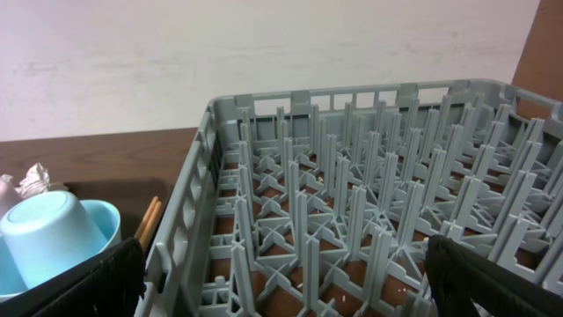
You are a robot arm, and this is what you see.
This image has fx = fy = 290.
Q1. Work out how far the spot at (317,155) is from the camera's viewpoint. In metres, please.
A1. 0.449 m

Q2. Measure the straight-line distance from the spot at (368,167) to the spot at (25,73). In metres, please.
A2. 0.646 m

Q3. In this picture, how far from the camera is the spot at (368,167) in metres?
A3. 0.376 m

